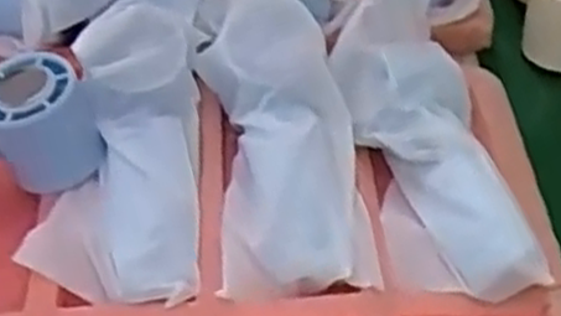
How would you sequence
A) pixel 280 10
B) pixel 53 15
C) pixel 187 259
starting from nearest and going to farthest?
pixel 187 259
pixel 280 10
pixel 53 15

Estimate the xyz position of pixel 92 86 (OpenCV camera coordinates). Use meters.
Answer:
(-0.100, -0.038, 0.503)

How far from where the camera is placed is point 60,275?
1.535ft

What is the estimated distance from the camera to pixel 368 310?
461 mm

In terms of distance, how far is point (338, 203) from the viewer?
473 millimetres

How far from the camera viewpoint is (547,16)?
2.057ft

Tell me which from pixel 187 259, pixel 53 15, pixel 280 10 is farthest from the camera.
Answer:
pixel 53 15

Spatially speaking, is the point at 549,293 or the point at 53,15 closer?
the point at 549,293

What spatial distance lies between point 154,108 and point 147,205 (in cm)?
5.5

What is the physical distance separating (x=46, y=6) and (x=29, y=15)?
0.016 m

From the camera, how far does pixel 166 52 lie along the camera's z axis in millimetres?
506

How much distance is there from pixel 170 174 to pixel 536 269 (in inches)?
7.27

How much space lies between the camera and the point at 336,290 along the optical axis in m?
0.471

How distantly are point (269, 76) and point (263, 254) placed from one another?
0.322 ft

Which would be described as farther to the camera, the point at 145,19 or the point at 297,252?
the point at 145,19

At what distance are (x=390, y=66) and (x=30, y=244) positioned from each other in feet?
0.679

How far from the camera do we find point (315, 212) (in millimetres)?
473

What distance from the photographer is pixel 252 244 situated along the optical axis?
46.7 cm

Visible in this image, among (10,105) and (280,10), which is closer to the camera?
(10,105)

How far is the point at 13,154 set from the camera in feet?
1.620

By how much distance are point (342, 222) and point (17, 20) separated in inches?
9.67

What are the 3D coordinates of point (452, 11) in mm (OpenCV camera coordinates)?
(113, -96, 622)

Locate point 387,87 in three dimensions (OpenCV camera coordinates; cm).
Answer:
(5.7, -3.8, 51.1)
